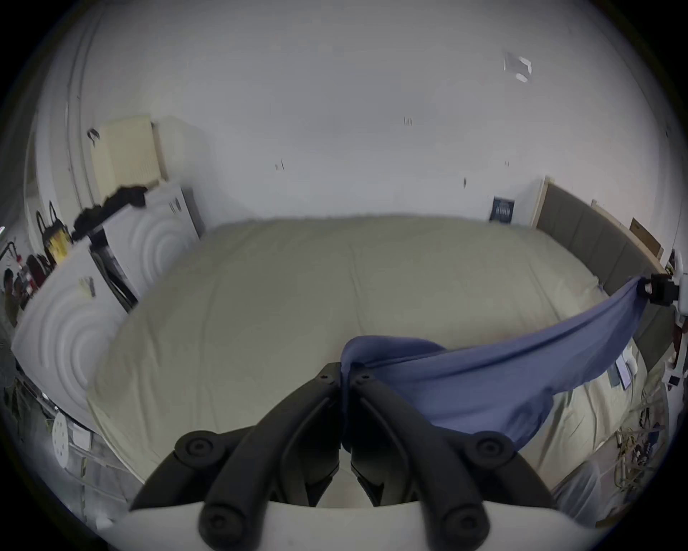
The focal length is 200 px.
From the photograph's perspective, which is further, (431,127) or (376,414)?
(431,127)

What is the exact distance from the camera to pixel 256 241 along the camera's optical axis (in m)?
0.81

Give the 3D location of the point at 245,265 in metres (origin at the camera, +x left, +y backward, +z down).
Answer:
(0.350, -0.670, -0.037)

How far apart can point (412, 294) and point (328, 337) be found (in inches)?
9.88

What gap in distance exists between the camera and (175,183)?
0.80 m

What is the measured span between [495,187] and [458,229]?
1.480ft

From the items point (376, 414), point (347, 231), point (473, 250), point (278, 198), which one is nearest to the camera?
point (376, 414)

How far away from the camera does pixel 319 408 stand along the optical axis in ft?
0.23

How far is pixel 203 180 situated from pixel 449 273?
135.1cm

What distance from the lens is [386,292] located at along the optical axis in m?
0.54

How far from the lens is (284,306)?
0.52m

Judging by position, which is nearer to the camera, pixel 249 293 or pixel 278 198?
pixel 249 293

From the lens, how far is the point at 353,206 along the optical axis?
104.0 cm

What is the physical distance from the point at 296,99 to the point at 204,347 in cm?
105.8

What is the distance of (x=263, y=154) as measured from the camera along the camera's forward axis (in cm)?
87.5

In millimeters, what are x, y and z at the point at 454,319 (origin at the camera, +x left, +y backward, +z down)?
(-272, -449, 106)

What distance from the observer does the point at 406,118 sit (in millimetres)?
743

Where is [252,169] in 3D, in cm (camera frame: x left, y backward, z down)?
(49.3, -92.2, -57.3)

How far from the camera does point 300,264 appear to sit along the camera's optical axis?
0.66m

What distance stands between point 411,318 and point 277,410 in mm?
445

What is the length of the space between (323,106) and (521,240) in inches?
45.35

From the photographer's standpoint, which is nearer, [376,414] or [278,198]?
[376,414]

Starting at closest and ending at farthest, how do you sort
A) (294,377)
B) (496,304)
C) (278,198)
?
(294,377)
(496,304)
(278,198)
